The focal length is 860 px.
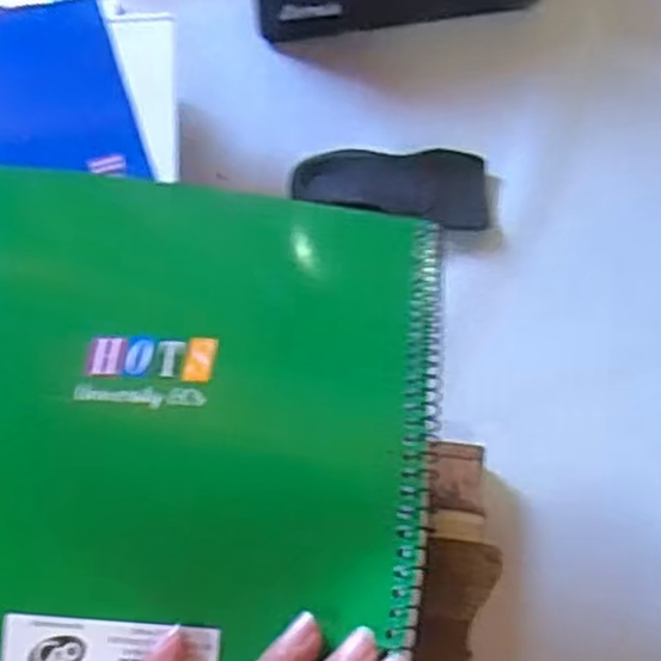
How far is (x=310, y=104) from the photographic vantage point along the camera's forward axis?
0.589 metres

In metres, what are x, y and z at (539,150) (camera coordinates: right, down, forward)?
(0.131, -0.111, 0.556)

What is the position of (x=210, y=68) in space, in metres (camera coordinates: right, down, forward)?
(-0.080, -0.171, 0.592)

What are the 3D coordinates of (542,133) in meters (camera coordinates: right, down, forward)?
(0.134, -0.123, 0.563)

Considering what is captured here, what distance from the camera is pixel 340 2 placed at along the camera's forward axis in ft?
1.975

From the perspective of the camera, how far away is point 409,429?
284mm

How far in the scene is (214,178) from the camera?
1.796ft

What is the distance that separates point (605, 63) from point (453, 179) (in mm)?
161

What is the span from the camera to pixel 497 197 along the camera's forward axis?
53.6cm

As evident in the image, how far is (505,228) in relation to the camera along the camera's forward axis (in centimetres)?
52.6

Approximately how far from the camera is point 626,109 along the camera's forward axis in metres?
0.576

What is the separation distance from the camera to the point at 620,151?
1.812ft

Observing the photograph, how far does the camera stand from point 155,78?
0.500m
